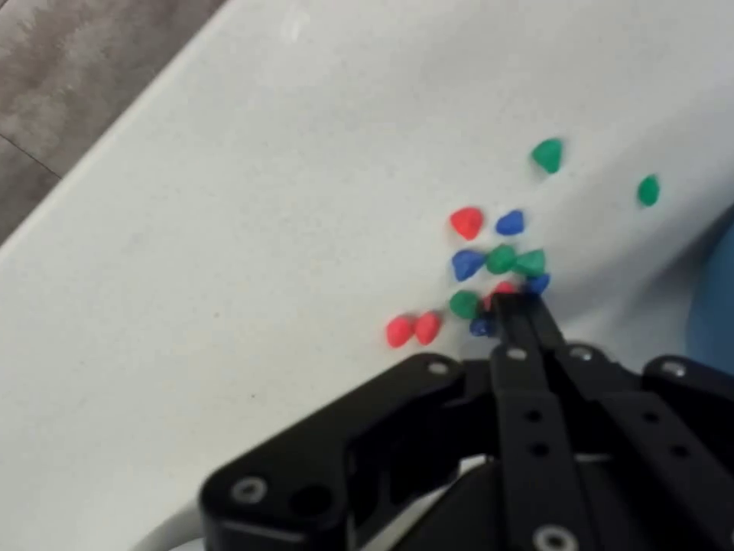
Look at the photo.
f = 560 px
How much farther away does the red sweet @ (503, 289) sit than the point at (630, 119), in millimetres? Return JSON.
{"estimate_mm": 24}

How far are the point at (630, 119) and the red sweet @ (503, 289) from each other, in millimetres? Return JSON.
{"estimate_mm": 59}

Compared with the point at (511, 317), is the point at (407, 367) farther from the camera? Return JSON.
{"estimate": false}

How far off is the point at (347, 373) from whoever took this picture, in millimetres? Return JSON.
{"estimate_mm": 181}

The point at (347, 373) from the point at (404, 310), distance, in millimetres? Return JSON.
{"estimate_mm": 29}

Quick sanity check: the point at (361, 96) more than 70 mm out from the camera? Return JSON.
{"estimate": true}

